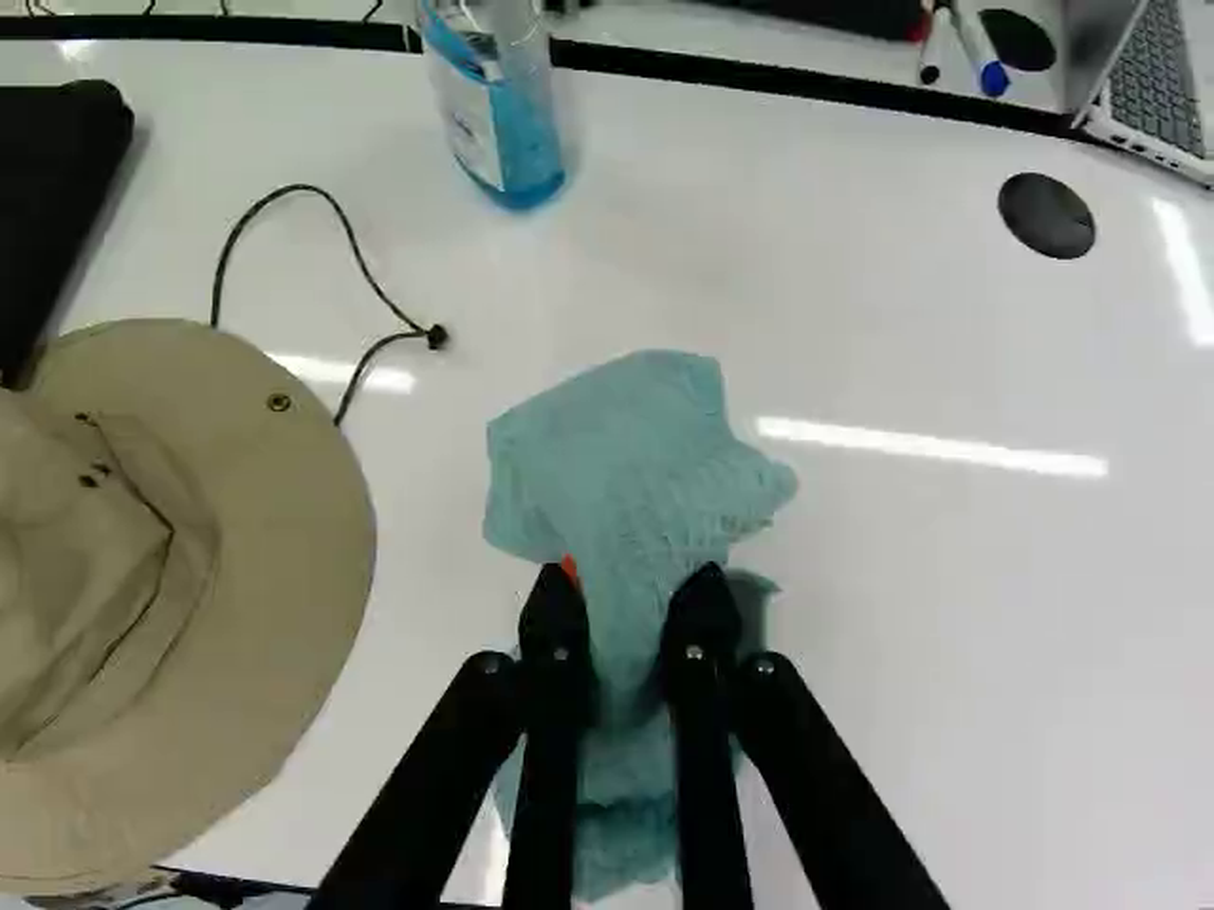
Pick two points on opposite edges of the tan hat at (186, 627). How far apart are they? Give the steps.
Physical size ≈ 31.1 cm
Endpoints: (186, 323), (186, 842)
Size in pixels = 842 - 323 = 519 px
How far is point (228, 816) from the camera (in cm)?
23.0
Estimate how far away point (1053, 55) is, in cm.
41.8
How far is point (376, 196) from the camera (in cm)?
34.2
